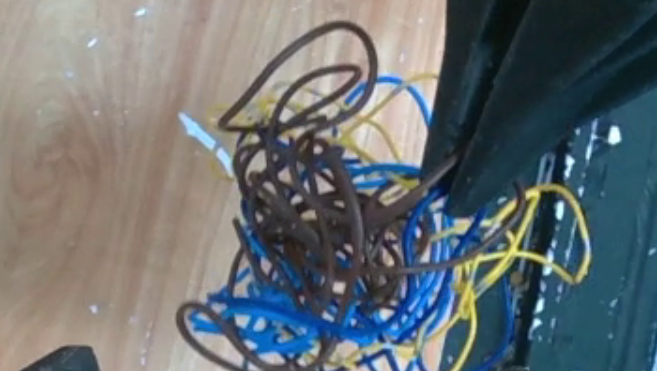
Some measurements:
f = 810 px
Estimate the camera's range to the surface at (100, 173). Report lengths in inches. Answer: 11.5 in.
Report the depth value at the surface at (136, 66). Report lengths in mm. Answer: 299 mm.
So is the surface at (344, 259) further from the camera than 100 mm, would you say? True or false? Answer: True.
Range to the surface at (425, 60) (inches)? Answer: 13.2 in.
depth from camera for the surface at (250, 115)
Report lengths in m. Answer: 0.310 m.
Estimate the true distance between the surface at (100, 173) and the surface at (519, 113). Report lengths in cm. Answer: 19.0 cm.
